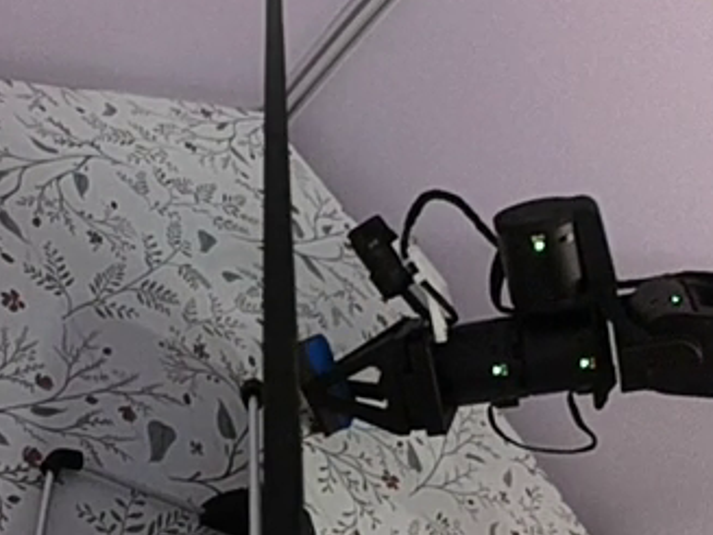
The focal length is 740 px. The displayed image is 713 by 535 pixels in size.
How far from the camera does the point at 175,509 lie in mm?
397

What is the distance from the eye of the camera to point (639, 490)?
78.3 cm

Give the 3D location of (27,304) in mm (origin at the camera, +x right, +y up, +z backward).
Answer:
(-200, -20, -423)

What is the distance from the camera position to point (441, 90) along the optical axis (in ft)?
2.836

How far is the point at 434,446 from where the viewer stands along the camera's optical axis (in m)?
0.642

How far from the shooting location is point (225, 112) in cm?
82.6

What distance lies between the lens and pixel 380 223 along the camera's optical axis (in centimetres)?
49.7

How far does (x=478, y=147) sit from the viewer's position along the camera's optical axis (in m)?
0.849

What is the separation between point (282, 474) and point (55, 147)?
52.1cm

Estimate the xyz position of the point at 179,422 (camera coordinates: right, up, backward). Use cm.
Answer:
(-11.0, -9.6, -44.8)

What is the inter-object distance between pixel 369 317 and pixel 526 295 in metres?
0.280

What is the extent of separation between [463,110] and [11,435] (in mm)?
645

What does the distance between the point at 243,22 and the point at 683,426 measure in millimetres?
649

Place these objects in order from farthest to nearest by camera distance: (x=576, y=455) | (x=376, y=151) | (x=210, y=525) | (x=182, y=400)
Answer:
(x=376, y=151) > (x=576, y=455) > (x=182, y=400) > (x=210, y=525)

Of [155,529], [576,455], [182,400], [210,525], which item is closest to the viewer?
[155,529]

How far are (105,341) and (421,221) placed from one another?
19.86 inches

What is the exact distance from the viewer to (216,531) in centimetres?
40.7

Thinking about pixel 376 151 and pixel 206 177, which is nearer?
pixel 206 177

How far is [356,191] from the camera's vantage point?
3.047 ft

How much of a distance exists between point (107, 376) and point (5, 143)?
0.215 metres

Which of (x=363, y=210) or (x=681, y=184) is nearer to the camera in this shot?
(x=681, y=184)

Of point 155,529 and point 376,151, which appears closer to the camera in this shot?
point 155,529

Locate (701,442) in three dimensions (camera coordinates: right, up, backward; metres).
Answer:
(0.384, -0.181, -0.748)
